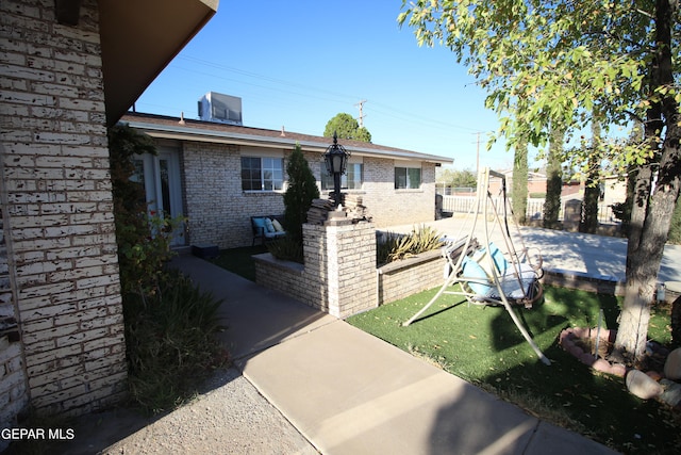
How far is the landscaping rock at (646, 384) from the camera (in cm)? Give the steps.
Endpoints: (625, 376), (661, 393)
Physical span ≈ 33.9 cm
Span in the image = √((661 − 625)² + (393 − 376)²) = 40 px
Focal length ≈ 320 px
Distance from the camera = focal length × physical span ÷ span in the image = 320 × 33.9 ÷ 40 = 271.2 cm
